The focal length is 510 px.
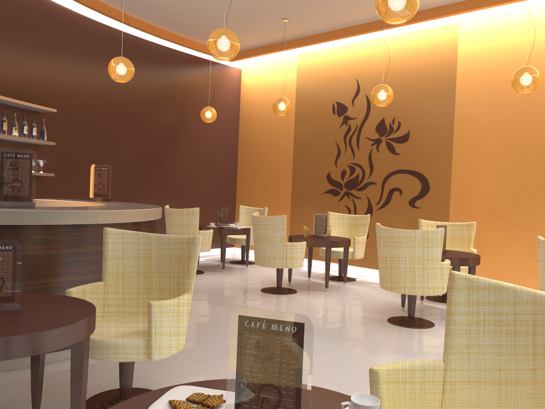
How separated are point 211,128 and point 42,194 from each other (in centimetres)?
380

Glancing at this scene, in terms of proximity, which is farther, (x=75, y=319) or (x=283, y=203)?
(x=283, y=203)

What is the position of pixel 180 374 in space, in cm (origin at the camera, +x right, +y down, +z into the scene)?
(-64, 118, 354)

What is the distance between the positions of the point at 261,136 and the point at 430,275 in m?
5.85

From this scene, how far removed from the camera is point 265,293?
647 centimetres

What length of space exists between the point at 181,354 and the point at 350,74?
20.2ft

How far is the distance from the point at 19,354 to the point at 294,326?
141 centimetres

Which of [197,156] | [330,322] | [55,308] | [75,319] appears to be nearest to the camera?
[75,319]

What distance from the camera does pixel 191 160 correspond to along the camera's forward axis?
31.8 feet

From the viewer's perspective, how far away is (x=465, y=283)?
1.93 m

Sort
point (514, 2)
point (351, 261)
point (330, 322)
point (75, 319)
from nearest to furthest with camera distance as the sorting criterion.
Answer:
point (75, 319), point (330, 322), point (514, 2), point (351, 261)

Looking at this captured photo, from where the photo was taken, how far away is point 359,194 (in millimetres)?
8522

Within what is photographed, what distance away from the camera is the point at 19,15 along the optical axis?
21.5 feet

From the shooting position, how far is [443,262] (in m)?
4.97

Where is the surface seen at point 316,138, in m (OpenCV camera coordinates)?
(0.80, -1.19, 9.16)

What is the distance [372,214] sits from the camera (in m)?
8.35

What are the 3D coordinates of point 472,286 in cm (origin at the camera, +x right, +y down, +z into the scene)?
(76, 31, 192)

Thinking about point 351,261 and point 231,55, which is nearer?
point 231,55

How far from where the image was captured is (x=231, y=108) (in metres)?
10.4

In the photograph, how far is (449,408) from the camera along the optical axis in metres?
1.90

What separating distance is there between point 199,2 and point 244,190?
159 inches

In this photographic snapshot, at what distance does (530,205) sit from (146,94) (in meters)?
6.27
